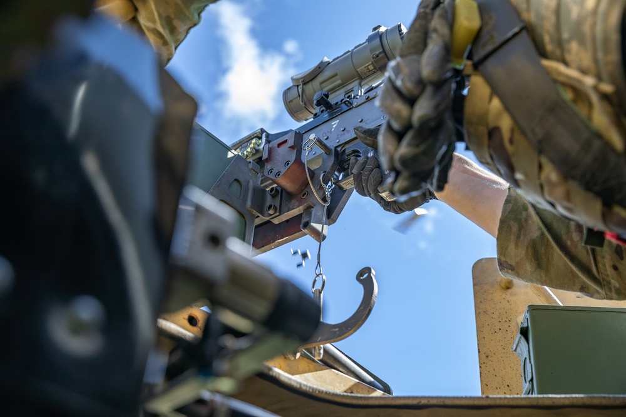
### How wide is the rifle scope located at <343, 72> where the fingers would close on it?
0.2 feet

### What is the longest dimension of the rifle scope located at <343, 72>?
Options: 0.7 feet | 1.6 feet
0.7 feet

